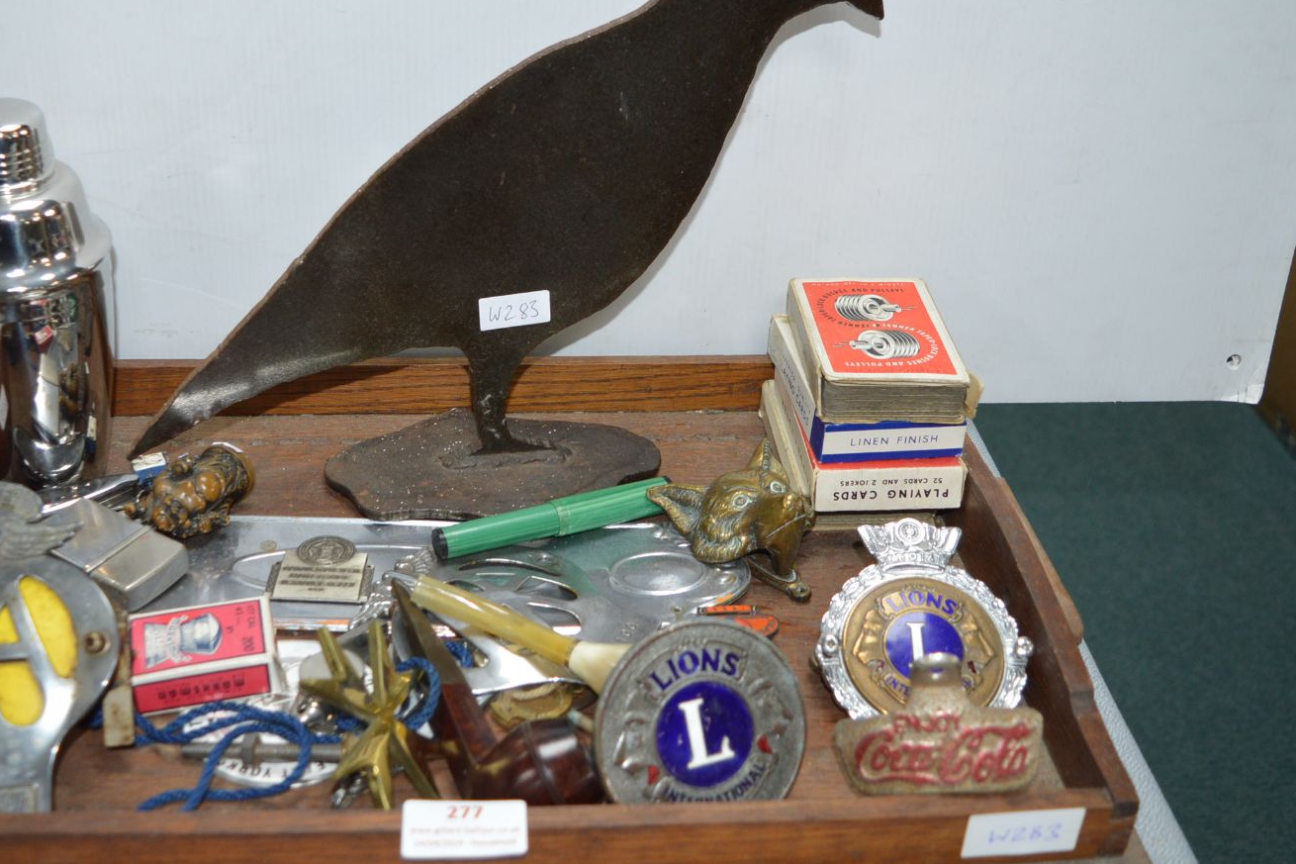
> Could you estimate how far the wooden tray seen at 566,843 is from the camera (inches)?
27.3 inches from the camera.
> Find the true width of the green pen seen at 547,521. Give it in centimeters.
Something like 1.3 centimeters.
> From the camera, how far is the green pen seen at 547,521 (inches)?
33.0 inches or so.
